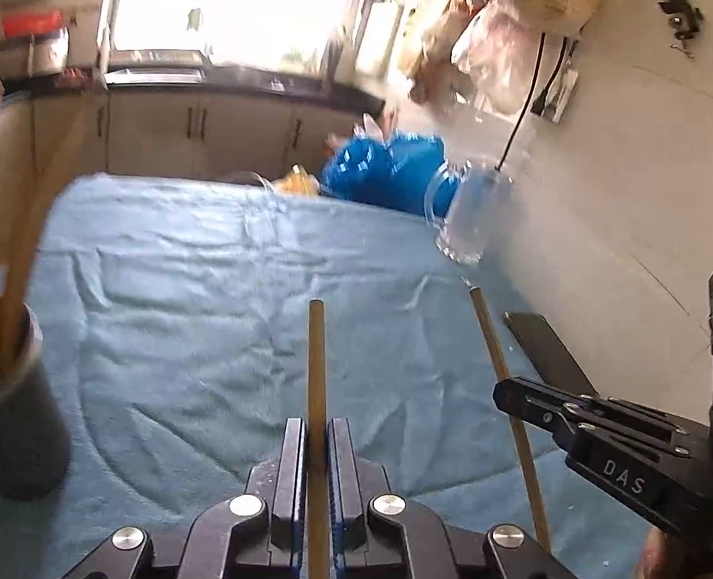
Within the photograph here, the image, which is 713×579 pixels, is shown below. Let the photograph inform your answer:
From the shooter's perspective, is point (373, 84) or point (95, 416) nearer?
point (95, 416)

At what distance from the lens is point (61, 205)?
40.2 centimetres

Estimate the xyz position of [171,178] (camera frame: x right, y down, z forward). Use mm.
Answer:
(-723, -461, 1360)

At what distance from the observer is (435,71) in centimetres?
95.3

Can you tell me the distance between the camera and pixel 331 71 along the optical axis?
5.510 ft

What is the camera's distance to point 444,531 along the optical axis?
65 mm

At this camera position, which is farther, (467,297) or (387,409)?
(467,297)

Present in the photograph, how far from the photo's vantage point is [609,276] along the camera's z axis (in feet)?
1.704

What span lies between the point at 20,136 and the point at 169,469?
1.514 meters

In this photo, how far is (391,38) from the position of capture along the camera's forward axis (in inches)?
51.87

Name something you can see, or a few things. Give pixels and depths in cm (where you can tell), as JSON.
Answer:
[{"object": "clear glass mug", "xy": [471, 213]}, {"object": "blue cloth", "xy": [209, 300], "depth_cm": 34.2}, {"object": "wooden chopstick", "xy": [316, 363]}, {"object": "dark cup", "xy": [0, 431], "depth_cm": 10.9}]

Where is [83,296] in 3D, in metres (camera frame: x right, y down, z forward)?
(-0.252, 0.000, 0.291)

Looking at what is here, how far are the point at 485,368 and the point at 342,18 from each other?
1.809m

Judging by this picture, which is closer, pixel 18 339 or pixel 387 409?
pixel 18 339

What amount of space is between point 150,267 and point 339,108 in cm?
124.8

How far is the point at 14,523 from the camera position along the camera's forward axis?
0.121 m

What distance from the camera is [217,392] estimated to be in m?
0.262

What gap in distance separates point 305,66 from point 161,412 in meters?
1.967
